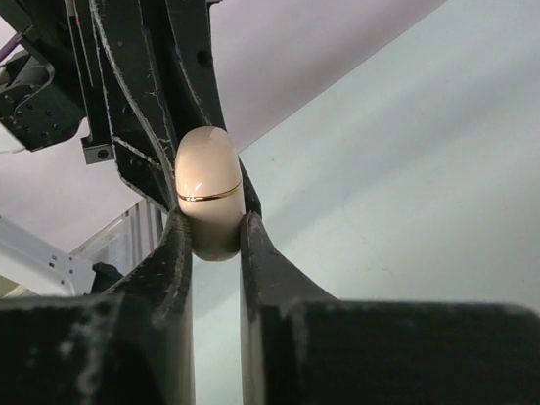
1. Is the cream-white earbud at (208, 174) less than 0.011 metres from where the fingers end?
No
